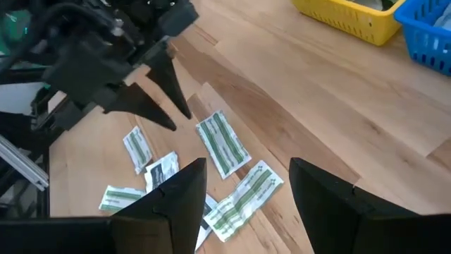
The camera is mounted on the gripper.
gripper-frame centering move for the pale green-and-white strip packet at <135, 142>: Left 6.4 inches, then down 3.7 inches
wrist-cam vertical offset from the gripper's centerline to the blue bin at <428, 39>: Up 2.3 inches
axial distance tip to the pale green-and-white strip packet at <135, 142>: 9.2 inches
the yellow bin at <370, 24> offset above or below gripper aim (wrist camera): Up 2.8 inches
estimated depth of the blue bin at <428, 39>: 6.6 inches
